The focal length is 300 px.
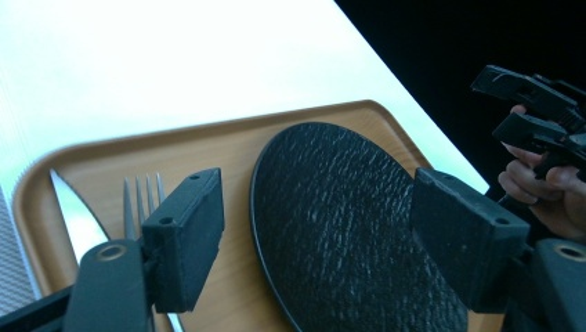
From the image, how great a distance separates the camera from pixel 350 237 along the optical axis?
233 millimetres

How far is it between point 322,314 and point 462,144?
2.853 ft

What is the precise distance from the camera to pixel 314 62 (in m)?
0.390

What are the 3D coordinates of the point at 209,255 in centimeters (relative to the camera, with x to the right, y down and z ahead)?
(-2.4, 2.6, 8.7)

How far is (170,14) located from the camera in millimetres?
280

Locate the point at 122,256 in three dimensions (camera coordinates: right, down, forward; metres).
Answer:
(-0.035, 0.019, 0.062)

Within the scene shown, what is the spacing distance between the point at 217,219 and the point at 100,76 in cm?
17.1

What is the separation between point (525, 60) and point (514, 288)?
91.6 cm

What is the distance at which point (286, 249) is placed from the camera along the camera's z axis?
7.45 inches

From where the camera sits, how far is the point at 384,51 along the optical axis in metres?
0.960

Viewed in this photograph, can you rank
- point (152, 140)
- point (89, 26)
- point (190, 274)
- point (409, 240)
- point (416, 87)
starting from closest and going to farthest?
point (190, 274)
point (152, 140)
point (89, 26)
point (409, 240)
point (416, 87)

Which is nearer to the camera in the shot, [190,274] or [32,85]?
[190,274]

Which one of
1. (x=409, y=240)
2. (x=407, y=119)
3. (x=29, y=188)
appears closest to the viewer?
(x=29, y=188)

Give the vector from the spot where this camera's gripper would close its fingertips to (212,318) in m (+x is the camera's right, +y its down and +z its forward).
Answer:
(-0.052, 0.074, 0.043)

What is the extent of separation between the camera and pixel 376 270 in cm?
22.9

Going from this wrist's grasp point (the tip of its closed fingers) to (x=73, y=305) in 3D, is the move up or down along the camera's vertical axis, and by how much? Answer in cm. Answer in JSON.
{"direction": "down", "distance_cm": 1.7}

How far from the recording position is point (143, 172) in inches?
7.01

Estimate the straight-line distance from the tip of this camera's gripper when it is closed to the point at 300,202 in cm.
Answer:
11.0

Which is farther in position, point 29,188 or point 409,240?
point 409,240

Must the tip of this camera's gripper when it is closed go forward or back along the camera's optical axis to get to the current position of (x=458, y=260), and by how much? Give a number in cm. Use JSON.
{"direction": "back", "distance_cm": 3.6}

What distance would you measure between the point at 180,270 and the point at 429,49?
3.236 ft

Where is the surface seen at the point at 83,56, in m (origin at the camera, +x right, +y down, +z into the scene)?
(-0.143, -0.075, 0.203)

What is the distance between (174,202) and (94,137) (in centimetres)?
13.6

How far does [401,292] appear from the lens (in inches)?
9.02

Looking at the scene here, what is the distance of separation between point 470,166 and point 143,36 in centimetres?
49.1

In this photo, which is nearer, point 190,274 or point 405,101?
point 190,274

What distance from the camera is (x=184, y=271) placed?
70 mm
